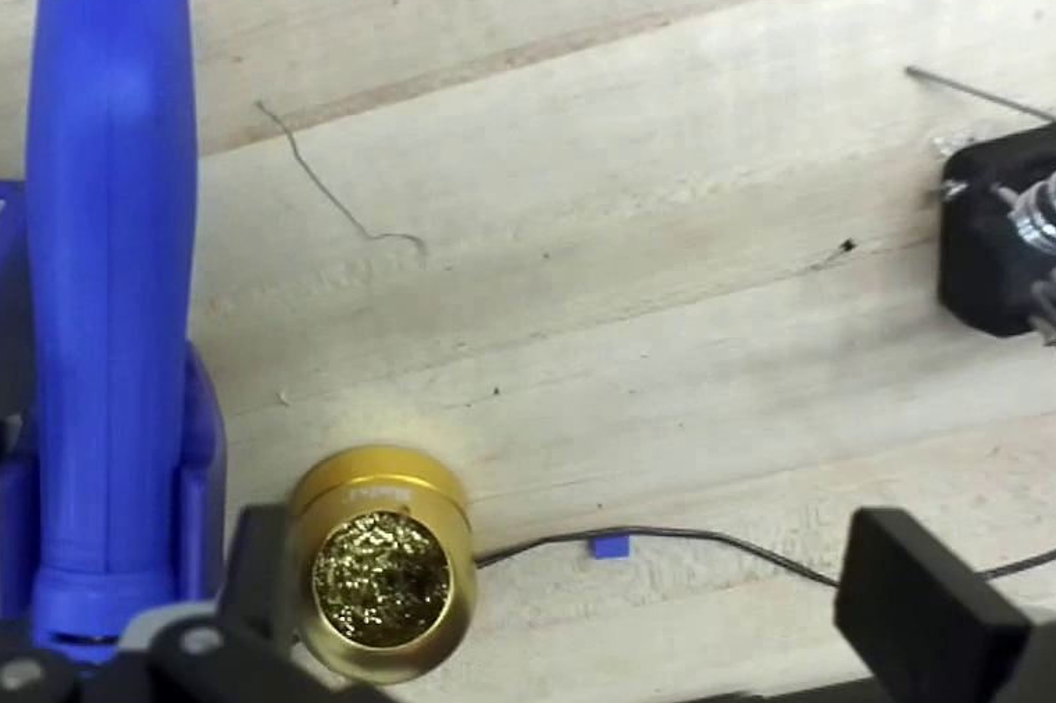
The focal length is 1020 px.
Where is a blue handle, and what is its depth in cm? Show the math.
Location: (111, 95)
Edge pixels: (32, 284), (188, 284)
Apparent size = 188 - 32 = 156 px
Real size ≈ 2.9 cm
Distance = focal length × real size / apparent size = 1020 × 2.9 / 156 = 19.0 cm
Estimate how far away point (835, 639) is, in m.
0.443
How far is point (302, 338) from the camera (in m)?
0.347
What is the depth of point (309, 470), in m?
0.378
